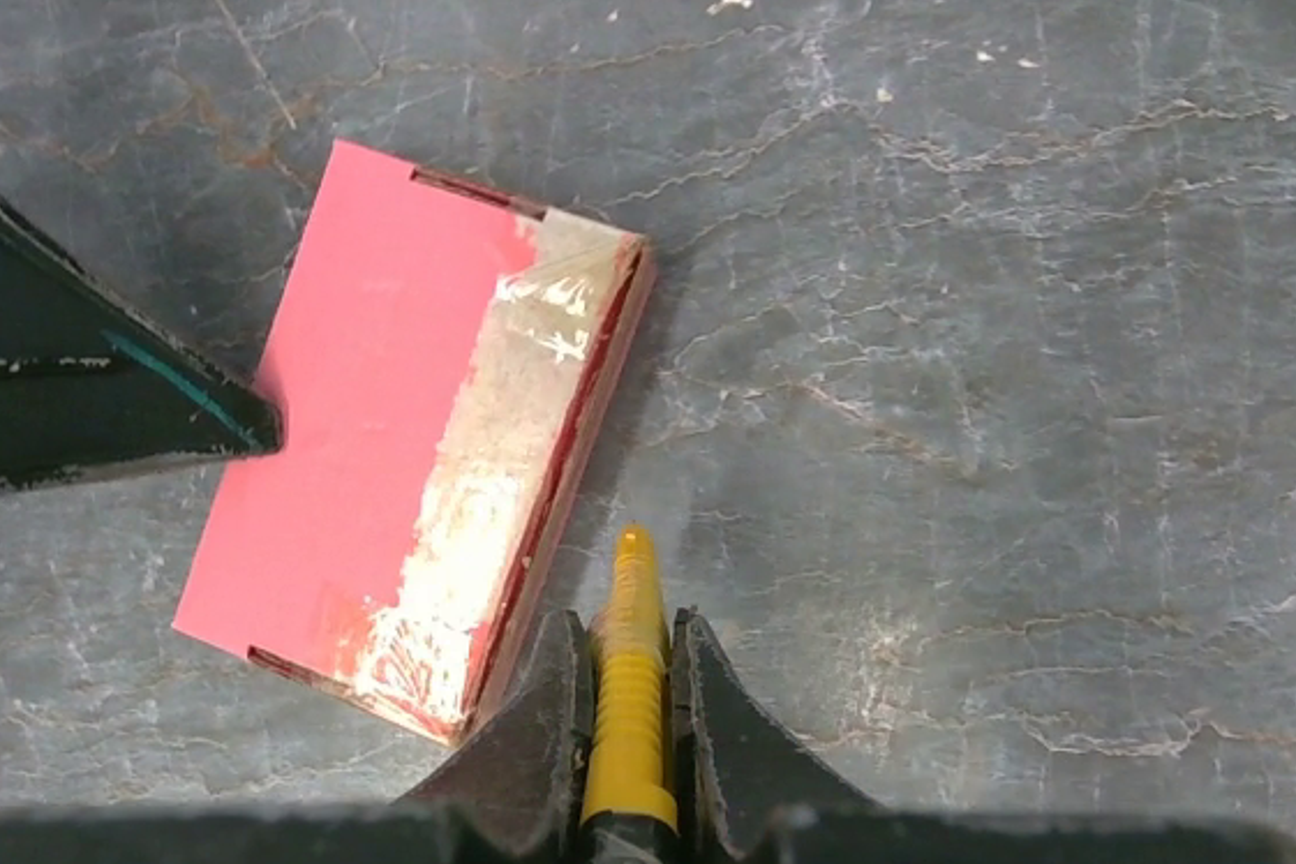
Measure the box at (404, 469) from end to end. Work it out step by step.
True size ≈ 12.5 cm
Endpoints: (328, 689), (499, 196)
Size in the image = √((499 - 328)² + (689 - 196)²) = 522 px
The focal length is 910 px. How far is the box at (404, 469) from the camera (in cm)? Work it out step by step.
Depth = focal length · true size / size in the image = 910 · 12.5 / 522 = 21.8 cm
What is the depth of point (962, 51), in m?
0.22
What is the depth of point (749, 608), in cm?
23.1
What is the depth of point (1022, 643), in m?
0.22
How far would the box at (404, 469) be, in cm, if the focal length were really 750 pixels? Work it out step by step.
Depth = focal length · true size / size in the image = 750 · 12.5 / 522 = 18.0 cm
